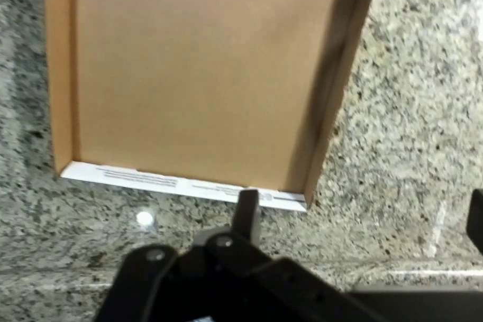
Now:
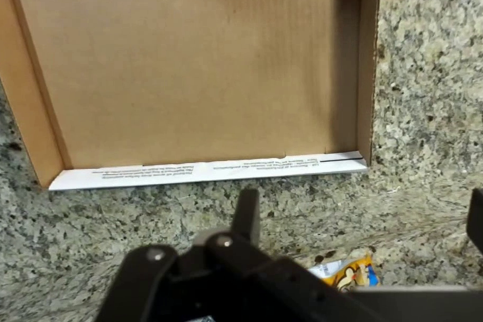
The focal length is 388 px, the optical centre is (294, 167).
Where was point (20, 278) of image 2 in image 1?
[10, 233]
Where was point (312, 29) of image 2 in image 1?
[290, 105]
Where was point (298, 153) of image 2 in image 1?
[258, 186]
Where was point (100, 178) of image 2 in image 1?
[102, 175]
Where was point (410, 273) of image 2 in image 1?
hidden
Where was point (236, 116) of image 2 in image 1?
[219, 151]
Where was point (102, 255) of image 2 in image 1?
[84, 229]
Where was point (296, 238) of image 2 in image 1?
hidden
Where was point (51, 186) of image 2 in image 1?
[62, 174]
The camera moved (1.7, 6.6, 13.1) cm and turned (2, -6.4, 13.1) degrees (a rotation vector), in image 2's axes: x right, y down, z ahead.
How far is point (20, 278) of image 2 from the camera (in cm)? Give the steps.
Match in image 1: (10, 233)
Lens distortion: small
Corrected for the turn = (10, 233) rotated by (-2, 6.4, -13.1) degrees = (91, 296)
Disparity in x = 91 − 20 = 71 px
Pixels from centre = 91 − 294 = -203 px
Depth = (focal length × move right − pixels from centre × move ahead) / disparity = (388 × 1.7 − (-203) × 13.1) / 71 = (659.6 − (-2659.3)) / 71 = 3318.9 / 71 = 46.7 cm
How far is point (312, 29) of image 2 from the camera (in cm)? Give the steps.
Match in image 1: (290, 105)
Lens distortion: small
Corrected for the turn = (290, 105) rotated by (-2, 6.4, -13.1) degrees = (321, 116)
Disparity in y = 116 − 29 = 87 px
Pixels from centre = 116 − 167 = -51 px
Depth = (focal length × move down − pixels from centre × move ahead) / disparity = (388 × 6.6 − (-51) × 13.1) / 87 = (2560.8 − (-668.1)) / 87 = 3228.9 / 87 = 37.1 cm
